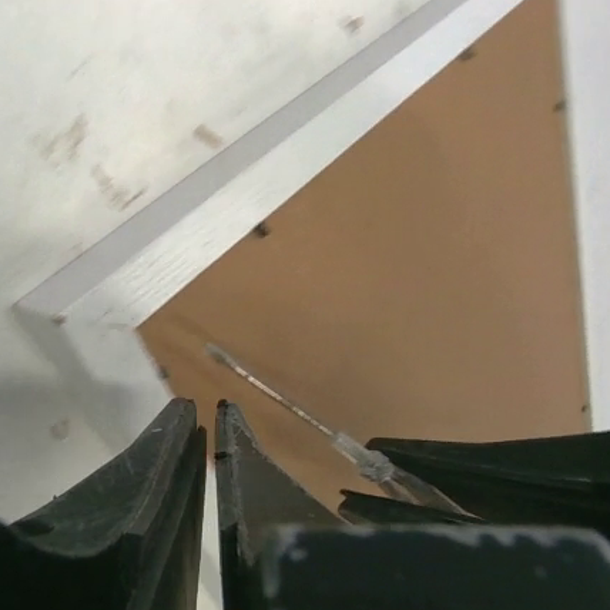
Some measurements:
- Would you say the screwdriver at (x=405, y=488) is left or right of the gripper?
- right
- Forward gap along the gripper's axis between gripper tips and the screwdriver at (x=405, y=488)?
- 13 millimeters
